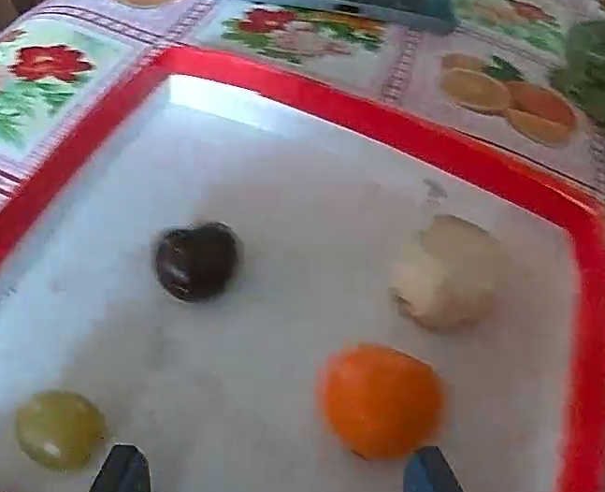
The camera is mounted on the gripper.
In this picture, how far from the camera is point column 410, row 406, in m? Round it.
Around 0.15m.
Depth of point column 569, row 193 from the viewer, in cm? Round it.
Around 22cm.
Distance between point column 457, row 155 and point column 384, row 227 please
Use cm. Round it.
That's roughly 4cm.
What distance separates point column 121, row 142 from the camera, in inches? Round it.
Its depth is about 9in.
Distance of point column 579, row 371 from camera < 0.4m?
yes
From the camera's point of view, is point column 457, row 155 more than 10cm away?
yes
